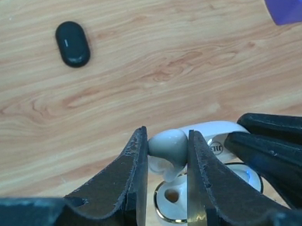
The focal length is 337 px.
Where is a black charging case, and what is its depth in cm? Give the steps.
Position in the image: (71, 43)
Opposite edges: (66, 22), (79, 67)
Size in pixels = √((79 − 66)² + (67 − 22)²) = 47 px
Real size ≈ 6.4 cm
Distance from the camera = focal length × real size / size in pixels = 337 × 6.4 / 47 = 45.9 cm
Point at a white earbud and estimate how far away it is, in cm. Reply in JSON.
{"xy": [163, 150], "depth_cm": 14.5}
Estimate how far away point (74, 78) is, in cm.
46.5
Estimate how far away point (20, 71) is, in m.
0.457
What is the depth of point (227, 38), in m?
0.510
